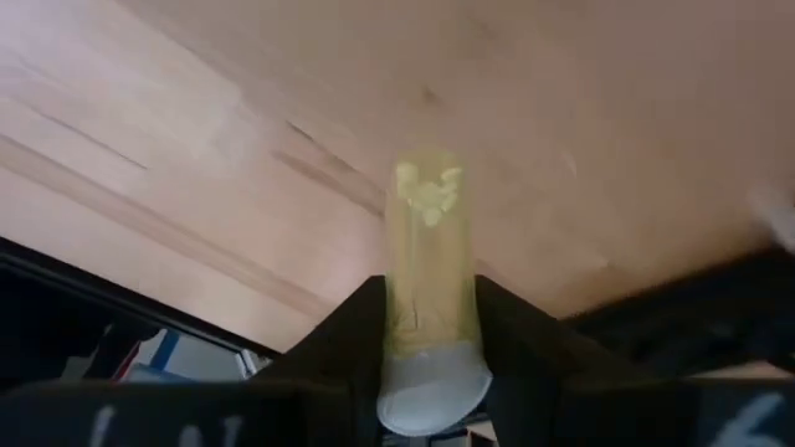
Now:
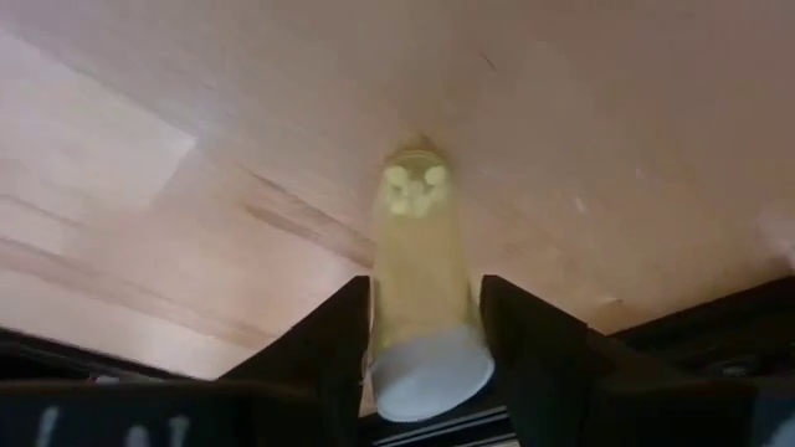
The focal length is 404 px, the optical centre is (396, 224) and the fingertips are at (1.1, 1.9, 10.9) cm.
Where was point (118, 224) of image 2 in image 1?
[177, 168]
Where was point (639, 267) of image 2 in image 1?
[624, 228]
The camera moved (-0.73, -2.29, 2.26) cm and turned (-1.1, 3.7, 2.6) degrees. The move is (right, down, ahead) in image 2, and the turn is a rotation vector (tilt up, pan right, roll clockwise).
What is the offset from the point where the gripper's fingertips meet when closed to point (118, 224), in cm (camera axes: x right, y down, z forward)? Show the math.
Same point in image 1: (177, 168)
Lens distortion: small
Corrected for the turn = (177, 168) rotated by (1.1, -3.7, -2.6) degrees = (139, 169)
Parallax in y = 169 - 224 = -55 px
Pixels from centre = 169 - 224 = -55 px
Depth = (focal length * move down - pixels from centre * move ahead) / parallax = (404 * (-2.29) - (-55) * 2.26) / (-55) = (-925.16 - (-124.3)) / (-55) = -800.86 / (-55) = 14.6 cm
Right of the camera: about -10.2 cm
Down from the camera: about 0.0 cm
Offset = (right, down, depth) - fingertips = (-10.2, 0.0, 14.6) - (1.1, 1.9, 10.9) = (-11.3, -1.9, 3.7) cm
Would closing now pinch that exact spot? no
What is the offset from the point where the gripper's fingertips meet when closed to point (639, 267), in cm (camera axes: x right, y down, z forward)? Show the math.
Same point in image 1: (624, 228)
Lens distortion: small
Corrected for the turn = (624, 228) rotated by (1.1, -3.7, -2.6) degrees = (591, 211)
Parallax in y = 211 - 267 = -56 px
Pixels from centre = 211 - 224 = -13 px
Depth = (focal length * move down - pixels from centre * move ahead) / parallax = (404 * (-2.29) - (-13) * 2.26) / (-56) = (-925.16 - (-29.38)) / (-56) = -895.78 / (-56) = 16.0 cm
Right of the camera = (x - centre x) * depth / focal length = (639 - 396) * 16.0 / 404 = 9.6 cm
Down from the camera = (y - centre y) * depth / focal length = (267 - 224) * 16.0 / 404 = 1.7 cm
Offset = (right, down, depth) - fingertips = (9.6, 1.7, 16.0) - (1.1, 1.9, 10.9) = (8.5, -0.2, 5.1) cm
Would closing now pinch that exact spot? no
